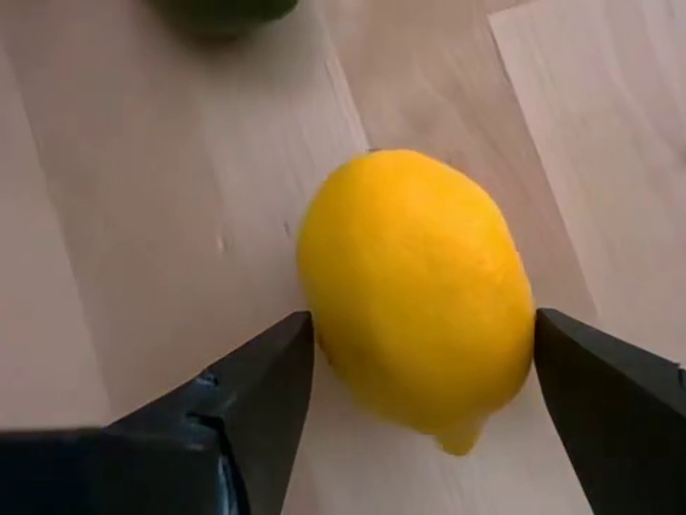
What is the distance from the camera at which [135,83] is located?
0.474 feet

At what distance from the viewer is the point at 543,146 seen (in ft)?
0.459

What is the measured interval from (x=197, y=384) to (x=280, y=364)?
15 millimetres

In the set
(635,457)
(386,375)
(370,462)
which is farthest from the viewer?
(370,462)

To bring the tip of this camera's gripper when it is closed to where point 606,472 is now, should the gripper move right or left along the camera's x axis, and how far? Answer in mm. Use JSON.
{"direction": "right", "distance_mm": 27}

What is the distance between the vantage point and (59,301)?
138 millimetres

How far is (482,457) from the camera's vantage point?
131 mm

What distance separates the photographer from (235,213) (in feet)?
0.458

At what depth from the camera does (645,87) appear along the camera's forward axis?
141 millimetres

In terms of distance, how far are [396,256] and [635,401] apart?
0.047 metres

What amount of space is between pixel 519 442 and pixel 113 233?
0.437 ft

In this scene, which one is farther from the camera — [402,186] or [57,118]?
[57,118]

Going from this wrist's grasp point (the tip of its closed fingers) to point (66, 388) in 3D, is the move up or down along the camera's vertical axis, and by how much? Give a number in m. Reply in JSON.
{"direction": "down", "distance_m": 0.018}

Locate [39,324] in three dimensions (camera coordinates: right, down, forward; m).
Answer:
(-0.087, 0.019, 0.138)

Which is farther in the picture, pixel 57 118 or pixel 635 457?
pixel 57 118

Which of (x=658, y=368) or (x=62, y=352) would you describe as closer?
(x=658, y=368)

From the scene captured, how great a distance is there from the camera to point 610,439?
7.4 centimetres

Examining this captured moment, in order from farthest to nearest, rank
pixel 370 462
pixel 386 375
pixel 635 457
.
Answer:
pixel 370 462 → pixel 386 375 → pixel 635 457

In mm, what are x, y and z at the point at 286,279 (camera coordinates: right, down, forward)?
(-16, 7, 137)

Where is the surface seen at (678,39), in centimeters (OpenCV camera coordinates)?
(10.9, -7.1, 14.3)

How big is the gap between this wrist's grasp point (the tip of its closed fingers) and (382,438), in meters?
0.041

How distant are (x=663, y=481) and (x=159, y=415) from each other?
0.230 feet

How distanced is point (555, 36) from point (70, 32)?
15.1 cm

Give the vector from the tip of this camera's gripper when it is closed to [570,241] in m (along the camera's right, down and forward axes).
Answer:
(0.052, -0.024, 0.028)

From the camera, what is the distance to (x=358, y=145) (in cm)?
14.1

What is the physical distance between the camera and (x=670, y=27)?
0.143 metres
